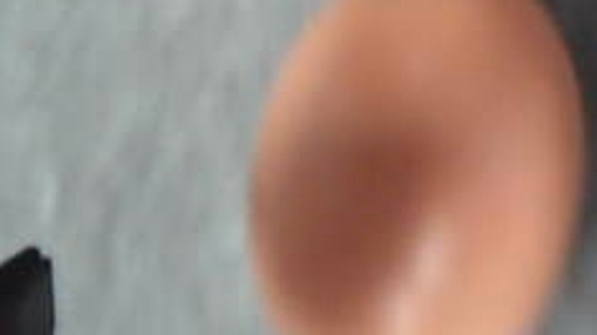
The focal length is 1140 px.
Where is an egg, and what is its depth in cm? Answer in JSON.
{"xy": [417, 161], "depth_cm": 13.9}
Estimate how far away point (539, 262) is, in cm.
14.0
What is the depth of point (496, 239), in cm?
13.7
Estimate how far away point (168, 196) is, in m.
0.18
